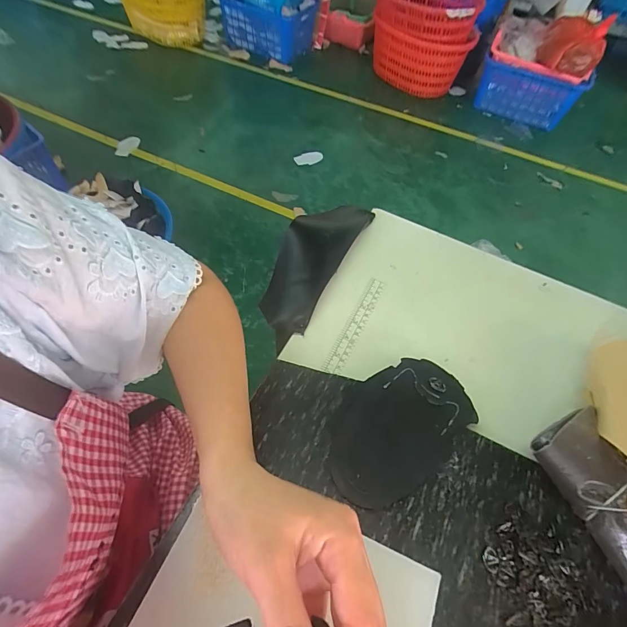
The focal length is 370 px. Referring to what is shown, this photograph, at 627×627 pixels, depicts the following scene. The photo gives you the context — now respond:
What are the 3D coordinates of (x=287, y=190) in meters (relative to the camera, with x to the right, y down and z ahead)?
(-0.113, -0.539, 1.619)

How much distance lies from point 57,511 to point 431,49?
2.488m

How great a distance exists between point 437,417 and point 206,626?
248 millimetres

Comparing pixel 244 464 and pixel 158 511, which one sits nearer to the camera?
pixel 244 464

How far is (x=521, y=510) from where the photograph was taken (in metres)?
0.330

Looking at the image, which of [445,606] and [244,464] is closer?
[244,464]

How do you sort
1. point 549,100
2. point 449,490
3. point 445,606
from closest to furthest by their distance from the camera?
point 445,606 → point 449,490 → point 549,100

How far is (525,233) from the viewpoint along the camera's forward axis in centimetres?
170.0

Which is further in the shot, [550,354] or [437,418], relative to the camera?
[550,354]

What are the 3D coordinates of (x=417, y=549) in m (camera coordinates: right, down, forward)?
(0.088, 0.199, 0.310)

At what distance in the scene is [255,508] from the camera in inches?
7.42

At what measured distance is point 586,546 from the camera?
320mm

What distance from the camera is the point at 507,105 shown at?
7.004 ft

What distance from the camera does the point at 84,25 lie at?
178.6 centimetres

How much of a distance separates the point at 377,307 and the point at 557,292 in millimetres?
252

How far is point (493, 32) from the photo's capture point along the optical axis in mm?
2084

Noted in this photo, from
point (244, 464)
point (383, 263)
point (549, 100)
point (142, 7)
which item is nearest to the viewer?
point (244, 464)

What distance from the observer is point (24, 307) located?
20.4 centimetres

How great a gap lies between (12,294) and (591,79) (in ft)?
8.711

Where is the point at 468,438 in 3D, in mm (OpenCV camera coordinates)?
(153, 124, 363)

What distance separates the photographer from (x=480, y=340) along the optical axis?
44.2 centimetres

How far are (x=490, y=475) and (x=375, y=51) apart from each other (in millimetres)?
2345

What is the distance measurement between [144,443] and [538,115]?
2557 millimetres
